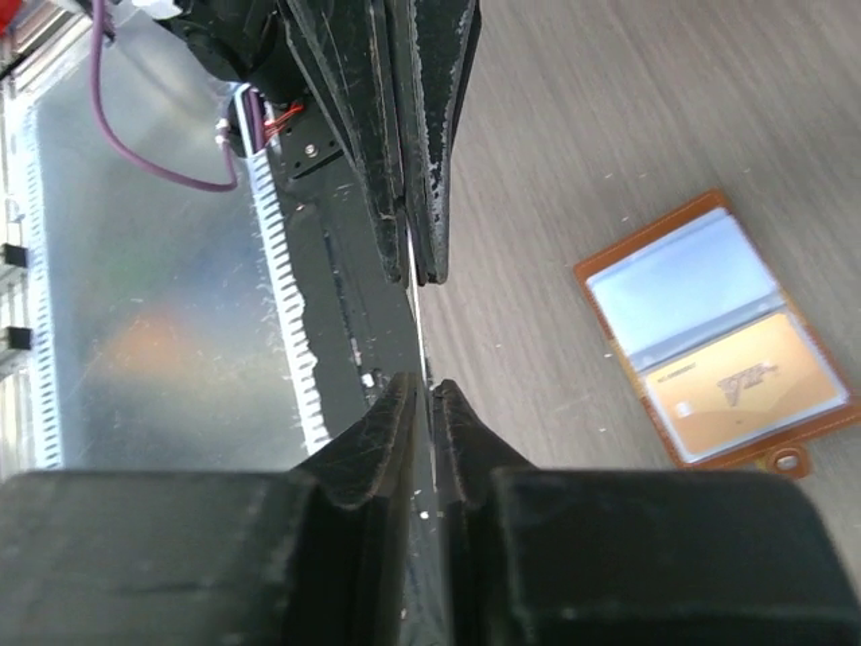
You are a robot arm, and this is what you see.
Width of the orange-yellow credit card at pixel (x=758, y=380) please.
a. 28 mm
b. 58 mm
b. 58 mm
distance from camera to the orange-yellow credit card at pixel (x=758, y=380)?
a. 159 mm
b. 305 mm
b. 305 mm
